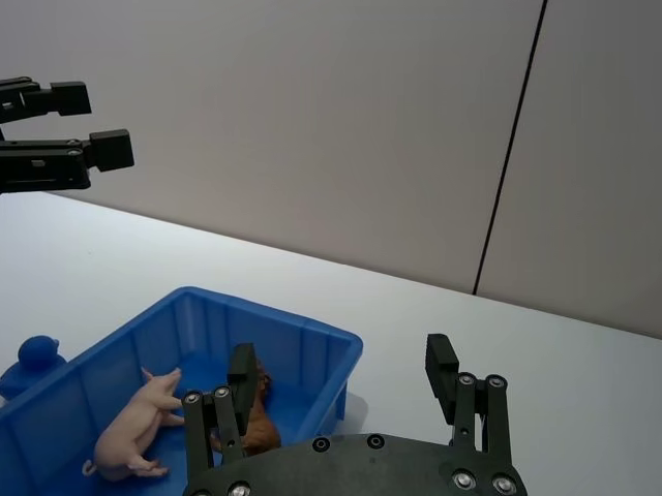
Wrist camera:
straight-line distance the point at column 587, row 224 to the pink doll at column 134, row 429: 48 centimetres
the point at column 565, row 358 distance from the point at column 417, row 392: 17 centimetres
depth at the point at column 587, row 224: 45 centimetres
